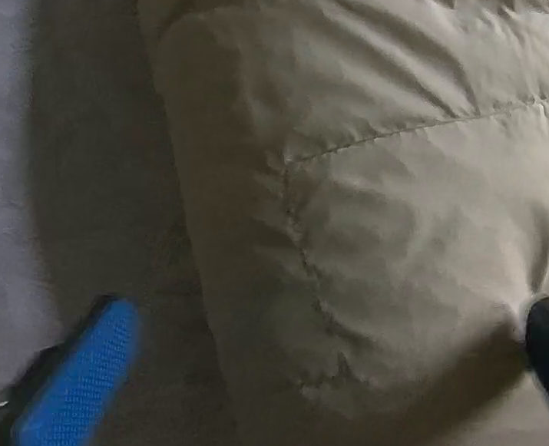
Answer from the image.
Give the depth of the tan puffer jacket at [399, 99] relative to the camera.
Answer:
131 millimetres
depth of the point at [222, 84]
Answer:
146 millimetres
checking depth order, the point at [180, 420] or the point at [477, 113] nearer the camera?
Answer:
the point at [477, 113]
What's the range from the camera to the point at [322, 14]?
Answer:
136 millimetres
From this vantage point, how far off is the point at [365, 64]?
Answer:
133 millimetres
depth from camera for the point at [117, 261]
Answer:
221 millimetres
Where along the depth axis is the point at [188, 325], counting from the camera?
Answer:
217 millimetres
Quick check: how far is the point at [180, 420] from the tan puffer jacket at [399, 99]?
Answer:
170 millimetres
